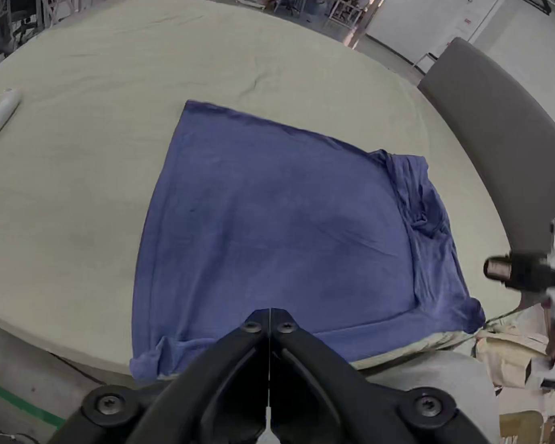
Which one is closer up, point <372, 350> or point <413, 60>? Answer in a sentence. It's point <372, 350>.
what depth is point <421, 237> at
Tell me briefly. Depth: 0.390 m.
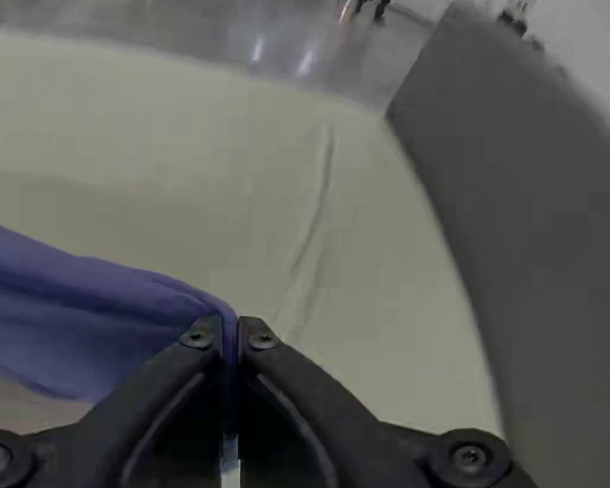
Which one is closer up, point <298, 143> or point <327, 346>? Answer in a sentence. It's point <327, 346>.
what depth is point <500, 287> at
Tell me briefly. Depth: 0.688 m.
